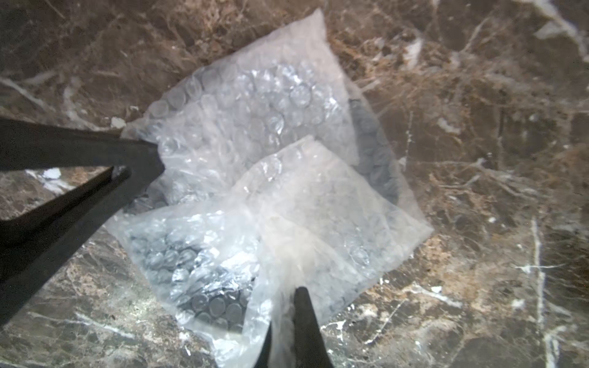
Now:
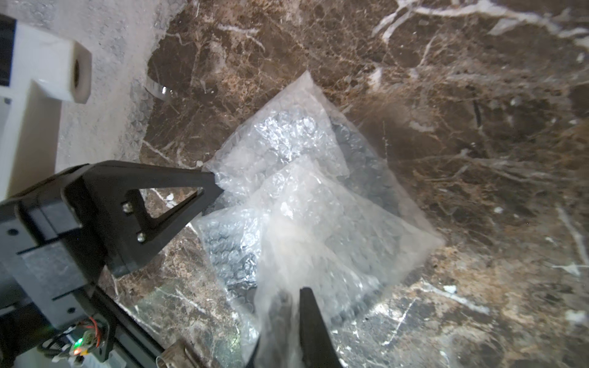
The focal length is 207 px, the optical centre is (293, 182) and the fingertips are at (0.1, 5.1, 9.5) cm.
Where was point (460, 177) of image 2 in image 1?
[471, 186]
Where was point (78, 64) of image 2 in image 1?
out of view
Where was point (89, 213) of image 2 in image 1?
out of view
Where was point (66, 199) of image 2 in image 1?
out of view
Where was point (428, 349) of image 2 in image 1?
[406, 341]
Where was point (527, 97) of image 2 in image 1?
[543, 115]
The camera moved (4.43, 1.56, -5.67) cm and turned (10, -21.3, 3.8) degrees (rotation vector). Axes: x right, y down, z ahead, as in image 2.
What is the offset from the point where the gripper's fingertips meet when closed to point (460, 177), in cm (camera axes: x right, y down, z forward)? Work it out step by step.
In image 1: (471, 186)
Lens distortion: small
With the camera's turn undone = (471, 186) rotated by (-10, 21.3, -3.8) degrees = (690, 214)
Disparity in x = 690 - 460 = 230 px
Pixels from centre = 690 - 293 = 397 px
Depth = (focal length * move right - pixels from centre * move ahead) / disparity = (207 * 4.43 - 397 * (-5.67)) / 230 = (917.01 - (-2250.99)) / 230 = 3168 / 230 = 13.8 cm
Right of the camera = (x - centre x) * depth / focal length = (460 - 293) * 13.8 / 207 = 11.1 cm
Down from the camera = (y - centre y) * depth / focal length = (177 - 182) * 13.8 / 207 = -0.3 cm
From the fingertips = (right, down, depth) - fingertips = (11.1, -0.3, 13.8) - (0.1, 5.1, 9.5) = (11.0, -5.4, 4.3) cm
Would closing now pinch that exact spot? no
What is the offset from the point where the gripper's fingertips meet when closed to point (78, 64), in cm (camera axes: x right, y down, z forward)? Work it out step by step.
In image 1: out of view, so can't triangulate
Depth ≈ 11.5 cm
Right of the camera ≈ -12.0 cm
Down from the camera ≈ -6.1 cm
From the fingertips = (right, down, depth) - fingertips = (-12.0, -6.1, 11.5) - (0.1, 5.1, 9.5) = (-12.1, -11.2, 2.0) cm
Would closing now pinch that exact spot? no
